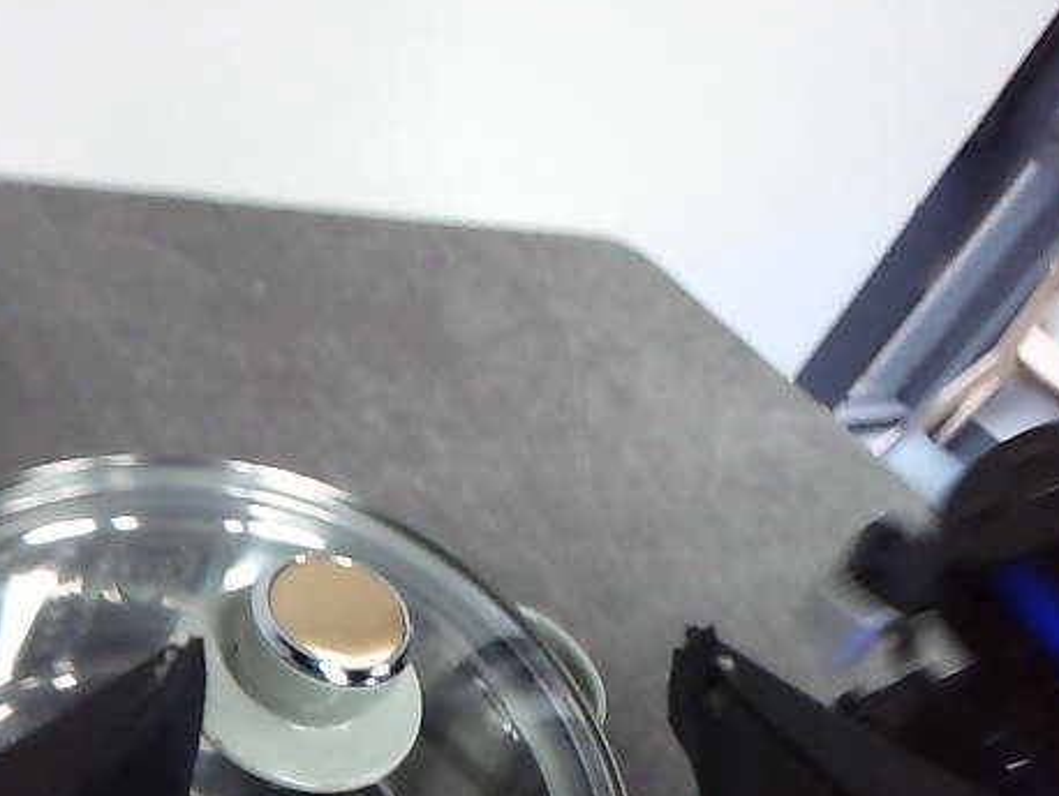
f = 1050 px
**Which direction, right or left, would a robot push the lid to get it to the knob?
[A] left
[B] right**
[B] right

**Is the width of the knob under 9 centimeters?
[A] No
[B] Yes**
[B] Yes

